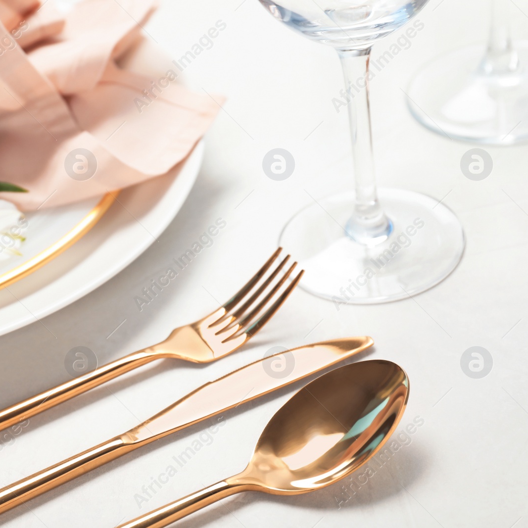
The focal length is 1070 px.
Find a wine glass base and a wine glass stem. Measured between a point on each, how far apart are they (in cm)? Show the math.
Wine glass base: at (382, 261), depth: about 41.7 cm
Wine glass stem: at (362, 150), depth: about 40.6 cm
Difference in the image plane: about 4.3 cm
Depth difference = 41.7 - 40.6 = 1.1 cm
Total distance = sqrt(difference in the image plane^2 + depth difference^2) = sqrt(4.3^2 + 1.1^2) = 4.4 cm
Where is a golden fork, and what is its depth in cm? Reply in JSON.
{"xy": [175, 347], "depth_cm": 39.1}
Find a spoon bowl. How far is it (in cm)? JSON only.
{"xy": [328, 429], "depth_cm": 35.2}
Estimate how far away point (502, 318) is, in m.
0.38
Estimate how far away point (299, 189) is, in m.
0.46
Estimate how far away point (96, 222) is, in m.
0.44
